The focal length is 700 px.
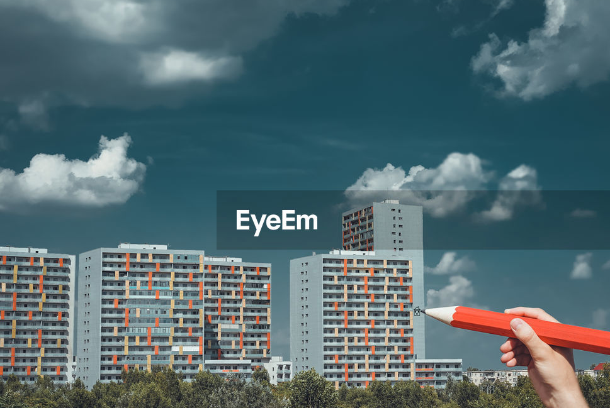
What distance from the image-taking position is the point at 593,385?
210 feet

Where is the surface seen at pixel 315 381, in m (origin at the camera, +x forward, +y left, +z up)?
(44.71, -0.65, -11.33)

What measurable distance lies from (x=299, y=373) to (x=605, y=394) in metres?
25.1

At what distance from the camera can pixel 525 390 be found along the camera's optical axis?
67190 mm

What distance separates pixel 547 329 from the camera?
2.09m

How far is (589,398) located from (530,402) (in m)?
6.02

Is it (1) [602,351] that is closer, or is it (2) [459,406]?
(1) [602,351]

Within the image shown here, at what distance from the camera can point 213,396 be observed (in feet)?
222

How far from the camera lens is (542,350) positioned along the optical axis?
2.06m

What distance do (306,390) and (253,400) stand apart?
2008 cm

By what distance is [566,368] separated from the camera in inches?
81.4

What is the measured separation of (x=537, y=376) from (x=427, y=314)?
0.56 meters

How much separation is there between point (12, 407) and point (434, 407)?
50096mm

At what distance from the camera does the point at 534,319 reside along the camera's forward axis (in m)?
2.17

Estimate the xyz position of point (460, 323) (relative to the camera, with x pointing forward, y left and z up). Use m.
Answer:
(2.29, -0.51, -0.39)

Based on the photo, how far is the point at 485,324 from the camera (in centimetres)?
221

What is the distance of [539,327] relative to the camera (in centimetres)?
212

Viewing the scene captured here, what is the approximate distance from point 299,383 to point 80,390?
122 feet

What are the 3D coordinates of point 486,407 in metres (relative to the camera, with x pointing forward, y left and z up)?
(51.94, -13.60, -15.26)
